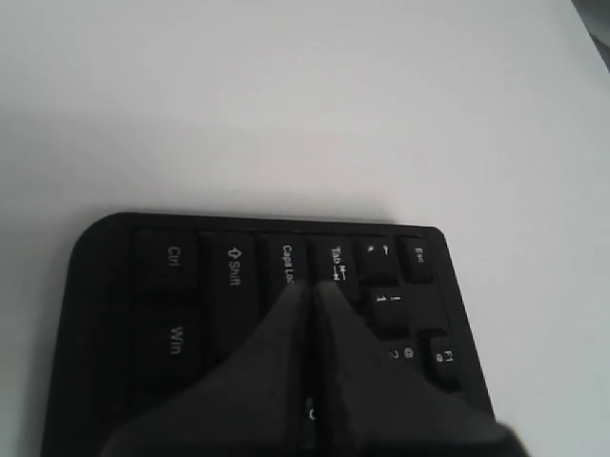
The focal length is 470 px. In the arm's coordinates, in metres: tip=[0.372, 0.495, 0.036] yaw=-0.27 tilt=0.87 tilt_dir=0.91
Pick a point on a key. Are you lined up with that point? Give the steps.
Key: pixel (166, 252)
Spot straight below the gripper: (246, 361)
Offset right in the picture: about -0.034 m
Offset up in the picture: about 0.028 m
Picture right, in the arm's axes = (cos(yaw), sin(yaw)) = (cos(-0.27), sin(-0.27)) = (0.964, -0.267)
Picture up, in the arm's axes = (-sin(yaw), cos(yaw)) = (0.267, 0.964)
Move = offset right * picture right + offset up * picture up = -0.034 * (0.964, -0.267) + 0.028 * (0.267, 0.964) = (-0.025, 0.036) m
Target = tip + move = (0.372, 0.495) + (-0.025, 0.036) = (0.347, 0.531) m
Distance to move = sqrt((-0.025)^2 + 0.036^2) = 0.044 m
Lined up (within 0.02 m)? 0.044 >= 0.02, so no
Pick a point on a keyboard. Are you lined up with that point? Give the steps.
Keyboard: pixel (168, 292)
Spot straight below the gripper: (246, 361)
Offset right in the picture: about -0.031 m
Offset up in the picture: about 0.015 m
Picture right, in the arm's axes = (cos(yaw), sin(yaw)) = (cos(-0.27), sin(-0.27)) = (0.964, -0.267)
Picture up, in the arm's axes = (-sin(yaw), cos(yaw)) = (0.267, 0.964)
Move = offset right * picture right + offset up * picture up = -0.031 * (0.964, -0.267) + 0.015 * (0.267, 0.964) = (-0.026, 0.023) m
Target = tip + move = (0.372, 0.495) + (-0.026, 0.023) = (0.346, 0.518) m
Distance to move = sqrt((-0.026)^2 + 0.023^2) = 0.035 m
Lined up (within 0.02 m)? 0.035 >= 0.02, so no
